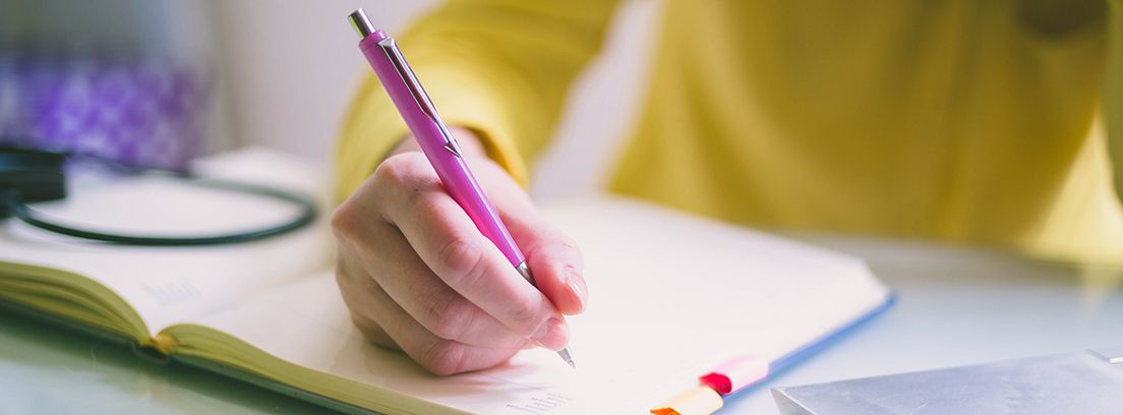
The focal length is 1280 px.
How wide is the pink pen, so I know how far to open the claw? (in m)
About 0.009 m across.
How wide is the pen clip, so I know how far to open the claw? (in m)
About 0.004 m across.
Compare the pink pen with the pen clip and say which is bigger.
The pink pen wins.
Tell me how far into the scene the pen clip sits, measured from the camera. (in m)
Looks like 0.404 m.
